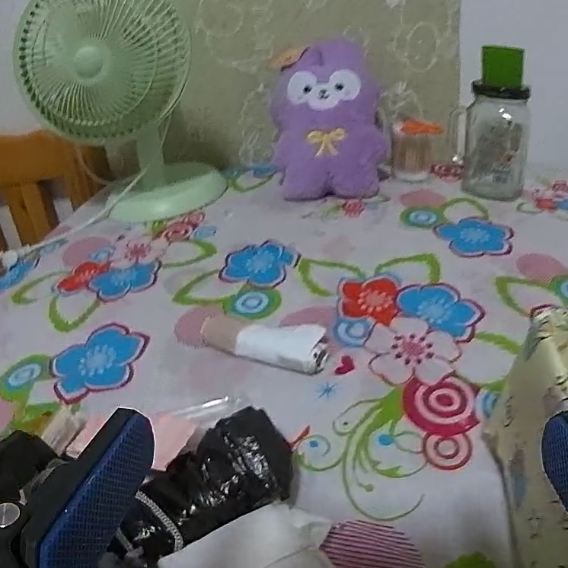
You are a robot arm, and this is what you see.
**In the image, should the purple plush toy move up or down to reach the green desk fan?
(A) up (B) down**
A

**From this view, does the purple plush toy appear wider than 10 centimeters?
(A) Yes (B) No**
A

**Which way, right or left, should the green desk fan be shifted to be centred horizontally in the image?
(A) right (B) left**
A

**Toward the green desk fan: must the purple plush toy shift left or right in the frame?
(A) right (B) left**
B

